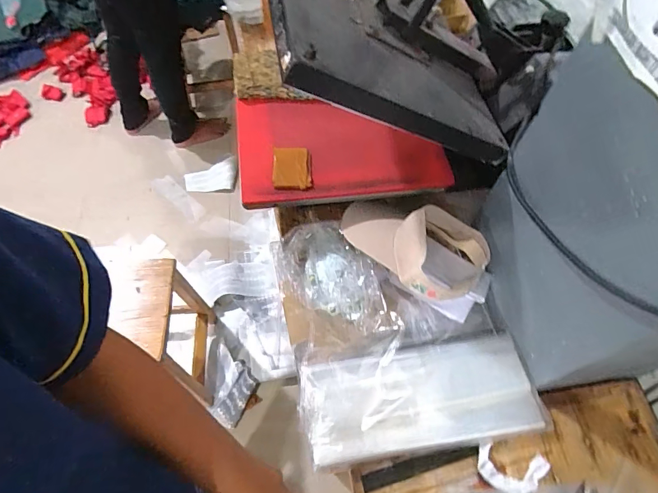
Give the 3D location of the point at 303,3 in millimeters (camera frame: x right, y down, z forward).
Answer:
(-35, -331, 568)

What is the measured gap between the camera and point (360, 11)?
634 mm

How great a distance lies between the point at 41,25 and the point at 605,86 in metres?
2.619

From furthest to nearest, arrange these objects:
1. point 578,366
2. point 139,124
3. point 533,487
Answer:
point 139,124, point 533,487, point 578,366

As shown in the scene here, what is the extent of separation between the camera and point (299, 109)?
2.764 feet

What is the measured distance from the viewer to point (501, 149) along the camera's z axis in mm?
674

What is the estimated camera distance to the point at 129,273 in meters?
1.016

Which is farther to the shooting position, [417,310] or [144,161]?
[144,161]

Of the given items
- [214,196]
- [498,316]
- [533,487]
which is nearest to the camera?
[533,487]

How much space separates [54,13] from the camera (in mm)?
2032

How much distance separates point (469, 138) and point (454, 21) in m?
0.641

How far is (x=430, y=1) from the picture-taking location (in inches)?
25.05

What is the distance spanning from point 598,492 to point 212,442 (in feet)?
1.882

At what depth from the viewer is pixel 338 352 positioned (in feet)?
2.260

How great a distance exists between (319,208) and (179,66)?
1.577 m

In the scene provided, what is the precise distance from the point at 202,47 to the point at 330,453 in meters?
2.296

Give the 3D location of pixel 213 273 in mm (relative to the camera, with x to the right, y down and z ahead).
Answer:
(-443, 102, 1598)

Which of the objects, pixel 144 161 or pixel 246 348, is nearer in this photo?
pixel 246 348

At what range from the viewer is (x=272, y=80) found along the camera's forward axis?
842 mm

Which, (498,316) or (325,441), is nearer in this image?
(325,441)

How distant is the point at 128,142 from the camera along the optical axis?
198.3cm

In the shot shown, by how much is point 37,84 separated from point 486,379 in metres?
2.518

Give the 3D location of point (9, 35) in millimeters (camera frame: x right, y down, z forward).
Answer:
(-1666, -1101, 2181)
